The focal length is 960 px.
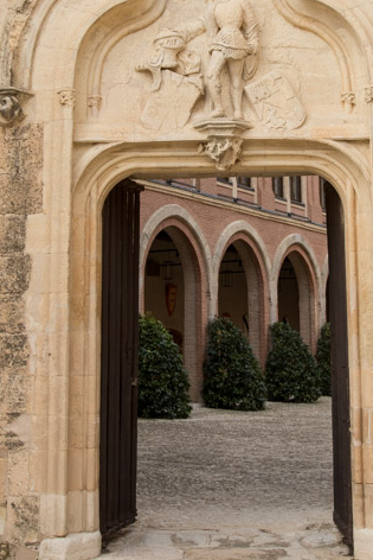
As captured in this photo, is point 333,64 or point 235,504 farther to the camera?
point 235,504

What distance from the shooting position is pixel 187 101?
5965 mm

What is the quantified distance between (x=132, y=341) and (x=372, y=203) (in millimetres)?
1976

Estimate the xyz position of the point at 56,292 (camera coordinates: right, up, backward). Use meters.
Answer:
(-0.76, -0.07, -5.69)

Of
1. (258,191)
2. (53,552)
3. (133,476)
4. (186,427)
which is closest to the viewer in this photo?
(53,552)

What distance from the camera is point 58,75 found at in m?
5.84

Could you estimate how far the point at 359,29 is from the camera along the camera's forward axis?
5772 mm

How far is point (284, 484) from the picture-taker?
27.9ft

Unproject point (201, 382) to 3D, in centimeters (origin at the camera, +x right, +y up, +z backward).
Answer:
(29, -186, -1803)

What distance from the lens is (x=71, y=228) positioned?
5780 millimetres

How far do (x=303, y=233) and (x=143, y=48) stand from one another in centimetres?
1800

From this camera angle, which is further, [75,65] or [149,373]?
[149,373]

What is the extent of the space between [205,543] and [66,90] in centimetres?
293

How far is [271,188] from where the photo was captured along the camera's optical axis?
2269 cm

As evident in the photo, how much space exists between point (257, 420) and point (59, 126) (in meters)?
10.2

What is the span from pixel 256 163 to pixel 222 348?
11892 mm

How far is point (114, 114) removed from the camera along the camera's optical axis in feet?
19.7

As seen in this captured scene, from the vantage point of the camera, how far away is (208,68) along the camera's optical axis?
5924mm

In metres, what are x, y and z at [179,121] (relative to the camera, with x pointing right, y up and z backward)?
(-0.05, 0.99, -5.95)

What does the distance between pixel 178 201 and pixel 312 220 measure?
6533 mm

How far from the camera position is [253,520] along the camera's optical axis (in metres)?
6.91

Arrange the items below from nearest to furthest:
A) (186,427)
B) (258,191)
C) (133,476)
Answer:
(133,476)
(186,427)
(258,191)

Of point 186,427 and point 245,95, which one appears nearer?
point 245,95
